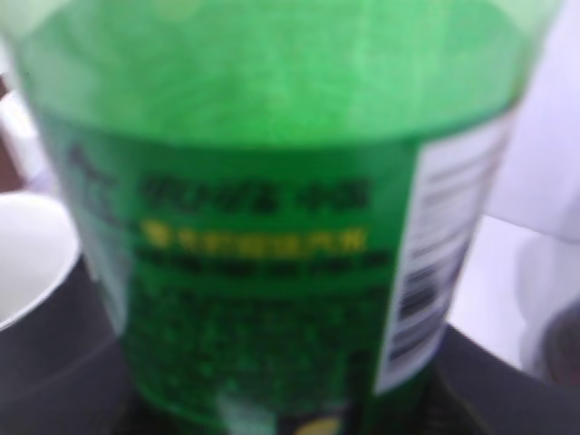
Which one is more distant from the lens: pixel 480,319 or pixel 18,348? pixel 480,319
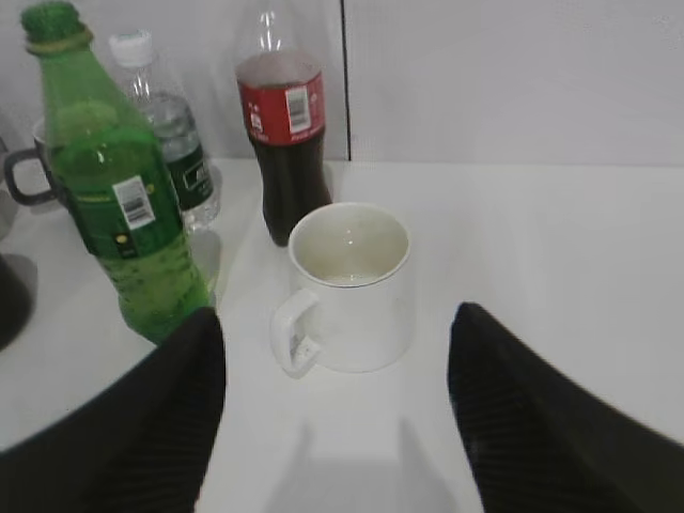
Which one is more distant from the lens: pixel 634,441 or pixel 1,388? pixel 1,388
